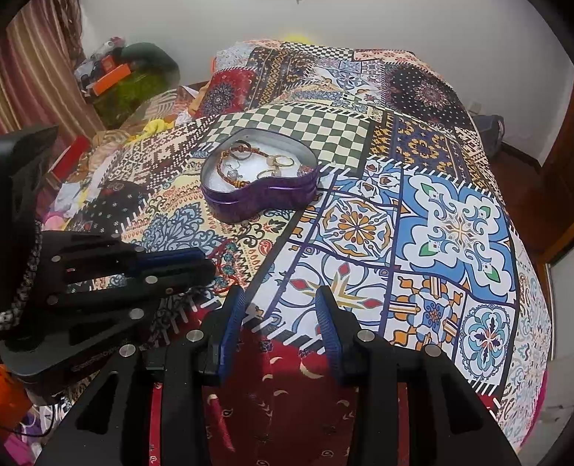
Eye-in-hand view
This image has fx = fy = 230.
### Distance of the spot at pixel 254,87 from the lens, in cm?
51

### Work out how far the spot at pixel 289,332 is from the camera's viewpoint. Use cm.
12

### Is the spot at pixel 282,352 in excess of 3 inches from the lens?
Yep

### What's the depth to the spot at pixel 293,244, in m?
0.17

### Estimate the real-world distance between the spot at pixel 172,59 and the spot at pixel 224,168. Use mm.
1736

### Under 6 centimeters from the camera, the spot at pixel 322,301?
Nope

